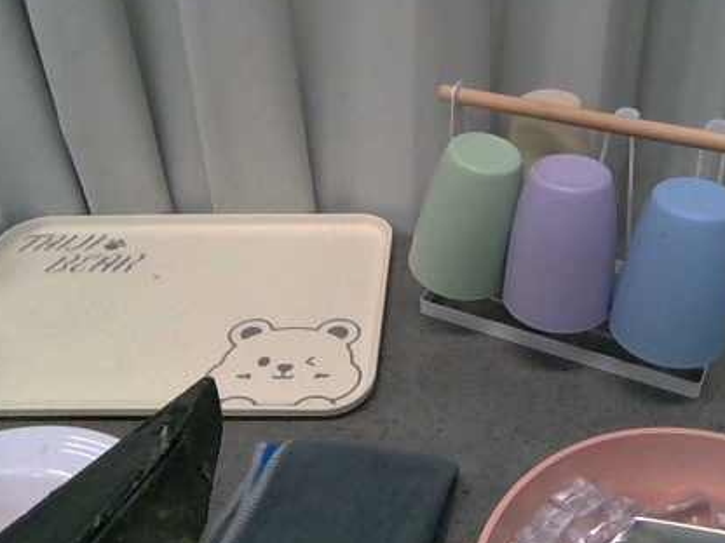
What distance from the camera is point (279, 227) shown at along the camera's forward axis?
713 millimetres

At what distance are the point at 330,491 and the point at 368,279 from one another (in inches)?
9.72

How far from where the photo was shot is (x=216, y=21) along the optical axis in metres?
0.58

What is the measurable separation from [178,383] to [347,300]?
0.15m

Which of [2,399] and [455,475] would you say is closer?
[455,475]

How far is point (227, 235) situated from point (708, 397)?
463 millimetres

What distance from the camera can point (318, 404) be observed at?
495 millimetres

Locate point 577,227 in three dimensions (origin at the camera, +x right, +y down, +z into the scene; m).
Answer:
(0.135, -0.028, 0.424)

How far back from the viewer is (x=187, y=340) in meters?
0.57

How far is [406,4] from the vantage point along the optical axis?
563 millimetres

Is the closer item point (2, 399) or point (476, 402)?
point (476, 402)

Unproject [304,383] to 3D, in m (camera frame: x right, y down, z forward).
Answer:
(-0.042, 0.082, 0.519)

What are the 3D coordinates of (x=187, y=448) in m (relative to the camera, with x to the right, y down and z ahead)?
(-0.021, 0.022, 0.089)

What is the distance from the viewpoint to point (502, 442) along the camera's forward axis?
0.46 meters

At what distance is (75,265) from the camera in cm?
68.1

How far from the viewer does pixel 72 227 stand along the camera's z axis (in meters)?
0.74

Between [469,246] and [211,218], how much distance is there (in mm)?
329

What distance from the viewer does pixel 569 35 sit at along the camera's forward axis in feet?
1.90

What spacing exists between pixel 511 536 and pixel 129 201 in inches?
21.38

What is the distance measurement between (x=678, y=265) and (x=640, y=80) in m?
0.31

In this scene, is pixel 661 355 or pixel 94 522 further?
pixel 661 355

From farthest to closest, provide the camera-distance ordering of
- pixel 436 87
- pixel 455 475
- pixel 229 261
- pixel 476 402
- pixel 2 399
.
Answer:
pixel 229 261, pixel 436 87, pixel 2 399, pixel 476 402, pixel 455 475

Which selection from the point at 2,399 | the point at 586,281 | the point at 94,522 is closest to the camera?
the point at 94,522
